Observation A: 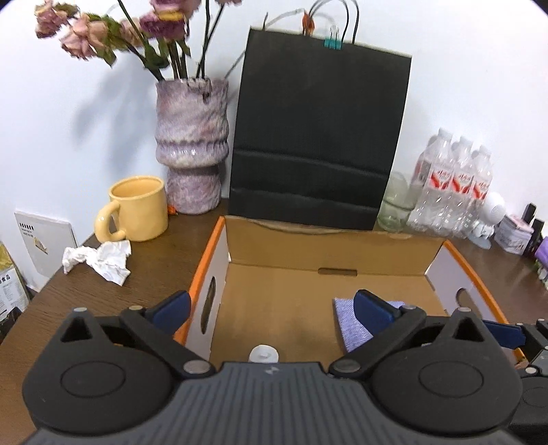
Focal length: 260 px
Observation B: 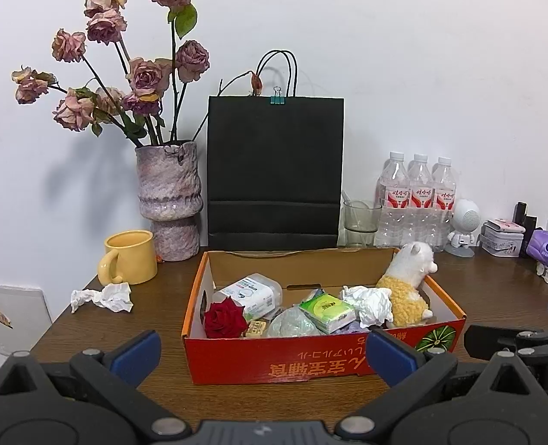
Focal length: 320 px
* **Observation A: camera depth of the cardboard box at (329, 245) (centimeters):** 33.5
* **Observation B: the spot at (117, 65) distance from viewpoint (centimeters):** 63.2
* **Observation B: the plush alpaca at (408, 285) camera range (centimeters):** 43.0
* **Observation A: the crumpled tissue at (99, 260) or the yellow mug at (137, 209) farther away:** yellow mug
